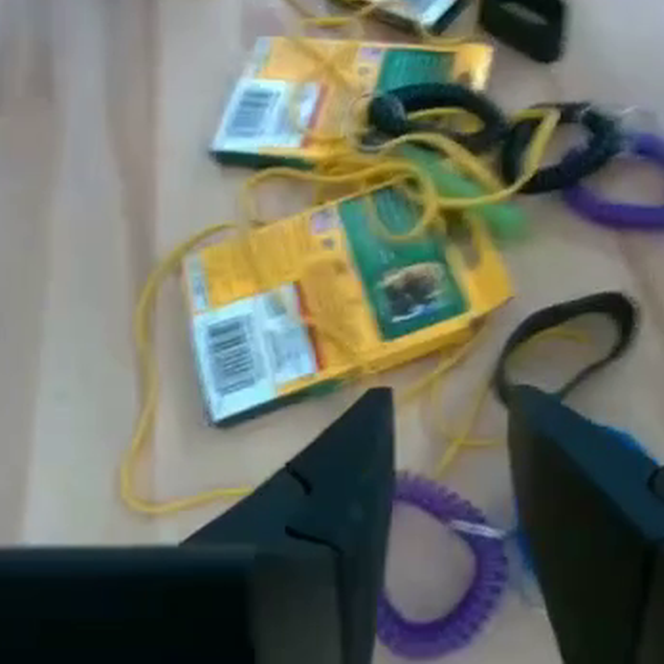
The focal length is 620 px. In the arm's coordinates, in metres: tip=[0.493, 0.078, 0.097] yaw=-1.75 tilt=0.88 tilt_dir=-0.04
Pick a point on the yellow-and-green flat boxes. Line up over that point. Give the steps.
Yellow-and-green flat boxes: at (332, 305)
Where the gripper would land: (487, 523)
Error right in the image ≈ -0.051 m
Error up in the image ≈ 0.076 m
Image right, in the arm's axes = (cos(yaw), sin(yaw)) = (cos(-1.75), sin(-1.75)) = (-0.178, -0.984)
Image up, in the arm's axes = (-sin(yaw), cos(yaw)) = (0.984, -0.178)
Move = error right × image right + error up × image up = -0.051 × (-0.178, -0.984) + 0.076 × (0.984, -0.178) = (0.084, 0.037) m
Target = tip + move = (0.493, 0.078) + (0.084, 0.037) = (0.577, 0.115) m
Length of the move = √(0.084² + 0.037²) = 0.092 m
Already lined up (within 0.02 m)? 0.092 ≥ 0.02, so no
